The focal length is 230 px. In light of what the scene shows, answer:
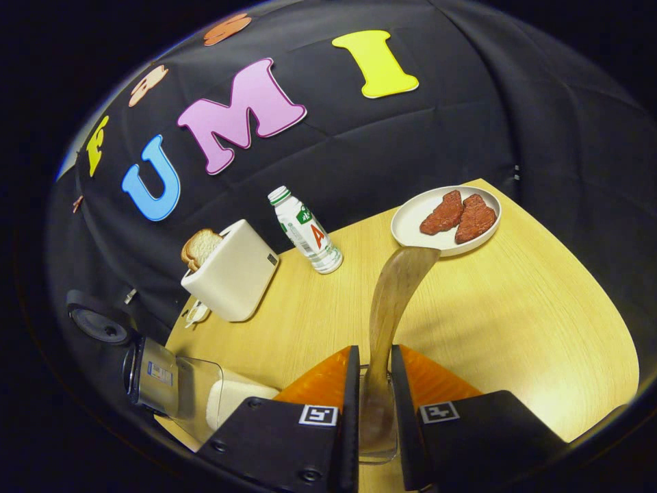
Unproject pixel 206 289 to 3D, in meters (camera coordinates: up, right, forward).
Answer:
(-0.097, -0.263, 0.407)

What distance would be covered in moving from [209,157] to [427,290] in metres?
0.709

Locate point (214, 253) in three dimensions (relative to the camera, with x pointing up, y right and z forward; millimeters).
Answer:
(-14, -249, 432)

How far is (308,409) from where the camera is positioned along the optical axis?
64 millimetres

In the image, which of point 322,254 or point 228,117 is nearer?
point 322,254

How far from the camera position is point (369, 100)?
1.528ft

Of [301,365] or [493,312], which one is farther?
[301,365]

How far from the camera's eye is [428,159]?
54.9cm

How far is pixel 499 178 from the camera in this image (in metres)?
0.549

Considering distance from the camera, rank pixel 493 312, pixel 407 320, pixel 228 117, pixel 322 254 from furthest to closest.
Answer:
pixel 228 117
pixel 322 254
pixel 407 320
pixel 493 312

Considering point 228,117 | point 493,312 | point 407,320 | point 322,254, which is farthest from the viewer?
point 228,117

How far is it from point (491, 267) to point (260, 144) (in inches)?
25.09

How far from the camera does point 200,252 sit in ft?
1.427

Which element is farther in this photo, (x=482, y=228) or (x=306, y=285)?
(x=306, y=285)

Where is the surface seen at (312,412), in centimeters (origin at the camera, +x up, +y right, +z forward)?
(-7.2, -1.1, 6.2)

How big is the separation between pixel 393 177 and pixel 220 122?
56.9 cm

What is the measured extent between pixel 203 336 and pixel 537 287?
2.449 feet

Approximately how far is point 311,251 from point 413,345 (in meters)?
0.261

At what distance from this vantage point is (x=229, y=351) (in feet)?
1.311

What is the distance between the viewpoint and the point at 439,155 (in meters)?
0.537

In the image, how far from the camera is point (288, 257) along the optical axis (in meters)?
0.605

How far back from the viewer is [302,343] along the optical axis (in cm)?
32.2

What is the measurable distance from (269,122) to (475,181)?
57.1cm
